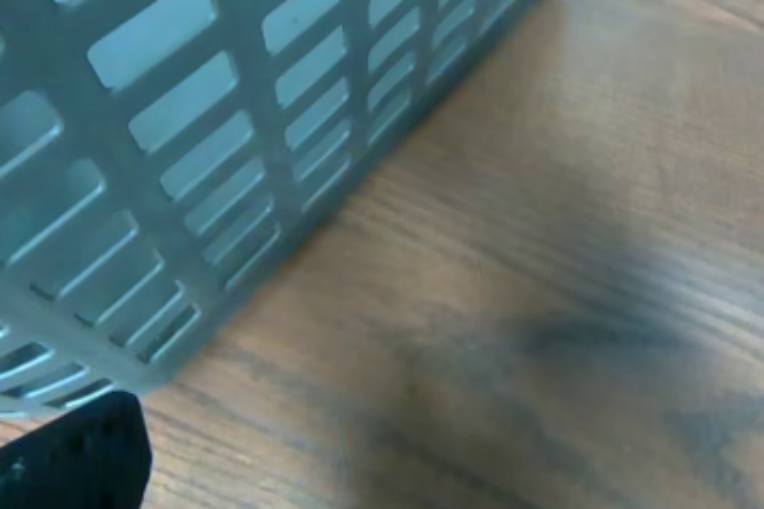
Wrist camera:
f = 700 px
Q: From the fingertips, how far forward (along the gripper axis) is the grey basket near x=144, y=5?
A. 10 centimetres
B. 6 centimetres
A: B
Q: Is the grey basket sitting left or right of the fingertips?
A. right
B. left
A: B
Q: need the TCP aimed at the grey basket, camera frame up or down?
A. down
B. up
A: B
